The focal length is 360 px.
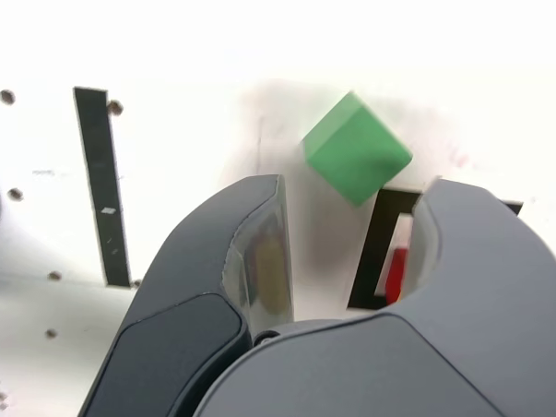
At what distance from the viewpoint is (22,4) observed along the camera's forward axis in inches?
7.52

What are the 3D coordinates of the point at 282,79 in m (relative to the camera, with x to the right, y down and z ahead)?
(0.003, -0.073, 0.204)

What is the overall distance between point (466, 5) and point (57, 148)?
250mm

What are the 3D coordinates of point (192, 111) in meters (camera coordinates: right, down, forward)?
(-0.051, -0.058, 0.215)

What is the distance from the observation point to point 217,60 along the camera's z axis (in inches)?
7.90

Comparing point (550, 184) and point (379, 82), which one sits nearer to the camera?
point (379, 82)

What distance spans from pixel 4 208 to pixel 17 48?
0.112 meters

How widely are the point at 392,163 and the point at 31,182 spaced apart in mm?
230

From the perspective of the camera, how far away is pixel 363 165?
18.3 cm

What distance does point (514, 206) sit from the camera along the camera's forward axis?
0.776 feet

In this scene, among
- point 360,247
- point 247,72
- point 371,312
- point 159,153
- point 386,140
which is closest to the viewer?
point 386,140

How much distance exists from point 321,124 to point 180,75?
0.279ft

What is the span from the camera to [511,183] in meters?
0.229

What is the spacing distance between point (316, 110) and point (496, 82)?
0.102 meters

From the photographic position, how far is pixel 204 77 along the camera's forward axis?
205mm

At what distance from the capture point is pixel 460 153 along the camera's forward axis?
221 mm

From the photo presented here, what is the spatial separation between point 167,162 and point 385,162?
0.134 m

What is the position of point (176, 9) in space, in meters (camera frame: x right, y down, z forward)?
(-0.053, -0.105, 0.190)

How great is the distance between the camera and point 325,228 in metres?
0.249

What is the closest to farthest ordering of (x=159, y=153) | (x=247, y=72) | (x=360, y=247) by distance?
1. (x=247, y=72)
2. (x=159, y=153)
3. (x=360, y=247)

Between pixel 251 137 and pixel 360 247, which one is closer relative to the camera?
pixel 251 137

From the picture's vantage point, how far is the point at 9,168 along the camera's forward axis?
0.235 meters

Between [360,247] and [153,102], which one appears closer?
[153,102]
